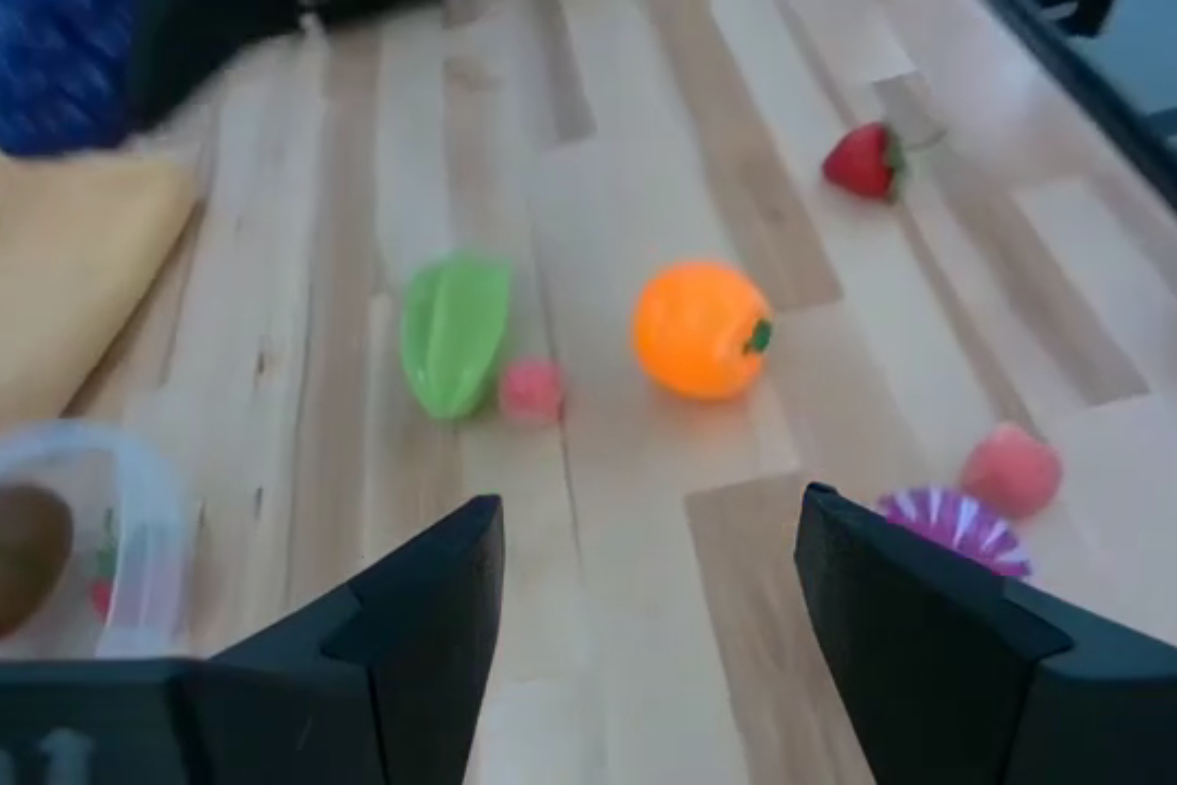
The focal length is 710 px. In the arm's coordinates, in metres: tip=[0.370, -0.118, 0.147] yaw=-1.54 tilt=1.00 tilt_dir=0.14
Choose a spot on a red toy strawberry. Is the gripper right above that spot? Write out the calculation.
Red toy strawberry: pixel (862, 166)
Going straight down, the gripper lands at: (690, 731)
Error right in the picture ≈ 0.101 m
Error up in the picture ≈ 0.229 m
Picture right, in the arm's axes = (cos(yaw), sin(yaw)) = (cos(-1.54), sin(-1.54)) = (0.031, -1.000)
Picture up, in the arm's axes = (-sin(yaw), cos(yaw)) = (1.000, 0.031)
Move = error right × picture right + error up × picture up = 0.101 × (0.031, -1.000) + 0.229 × (1.000, 0.031) = (0.232, -0.094) m
Goal = tip + move = (0.370, -0.118) + (0.232, -0.094) = (0.602, -0.212) m
Length of the move = √(0.232² + (-0.094)²) = 0.250 m
Lined up (within 0.02 m)? 0.250 ≥ 0.02, so no
